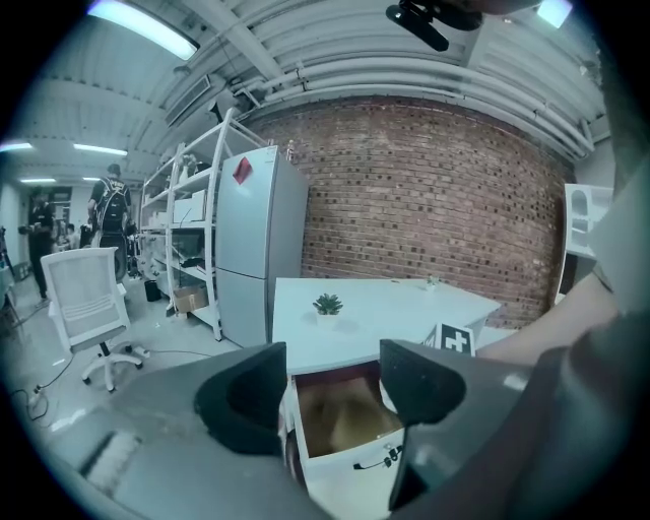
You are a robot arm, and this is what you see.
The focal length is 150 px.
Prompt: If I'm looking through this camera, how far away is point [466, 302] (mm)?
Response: 619 mm

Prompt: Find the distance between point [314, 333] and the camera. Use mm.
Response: 346 mm

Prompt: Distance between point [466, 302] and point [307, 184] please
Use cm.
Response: 138.6 cm

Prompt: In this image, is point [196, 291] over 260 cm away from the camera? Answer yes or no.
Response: no

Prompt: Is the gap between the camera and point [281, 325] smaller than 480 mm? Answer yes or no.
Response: yes

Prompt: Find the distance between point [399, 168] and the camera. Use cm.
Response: 106.8 cm

